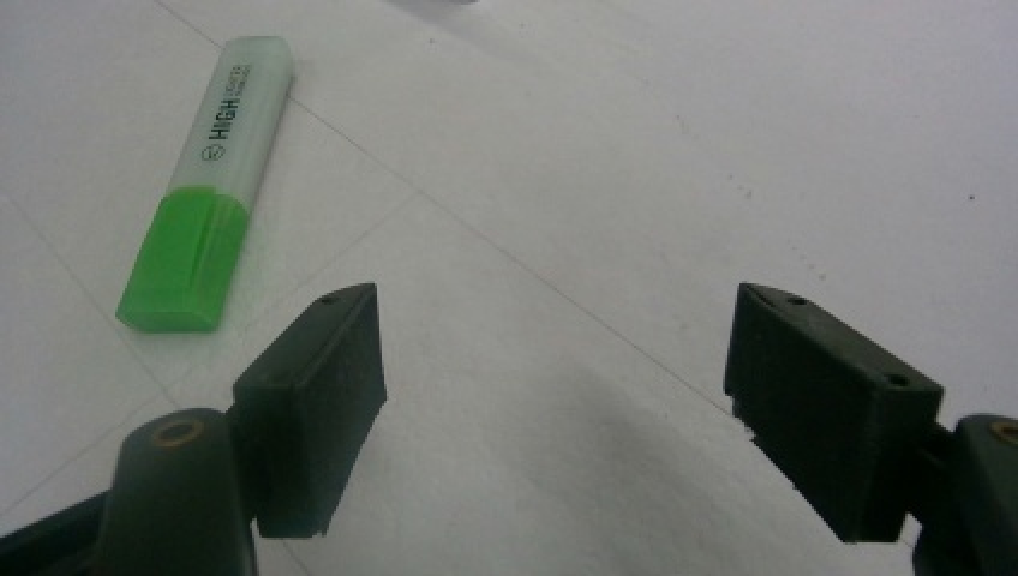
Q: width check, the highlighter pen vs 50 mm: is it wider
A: no
